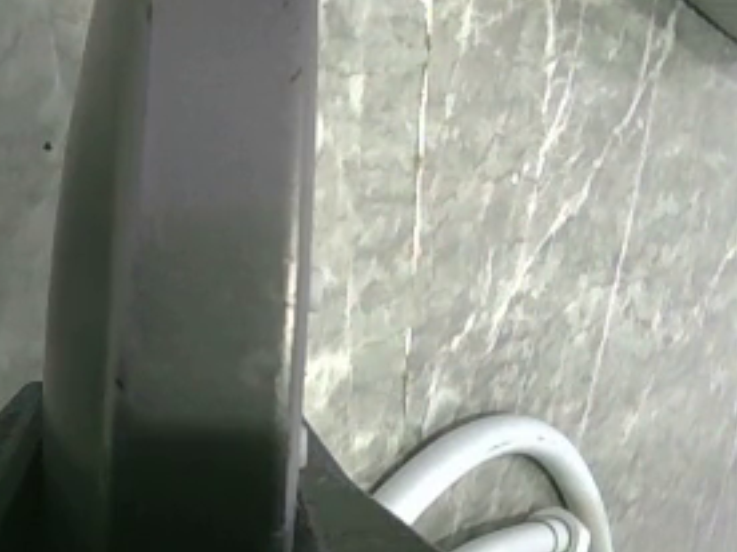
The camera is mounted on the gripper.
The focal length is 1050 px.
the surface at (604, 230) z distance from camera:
46.3 centimetres
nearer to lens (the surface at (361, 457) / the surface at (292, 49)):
the surface at (292, 49)
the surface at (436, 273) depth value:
33.5 centimetres
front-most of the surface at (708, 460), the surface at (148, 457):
the surface at (148, 457)
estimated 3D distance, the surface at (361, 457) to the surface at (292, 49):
23.7 centimetres
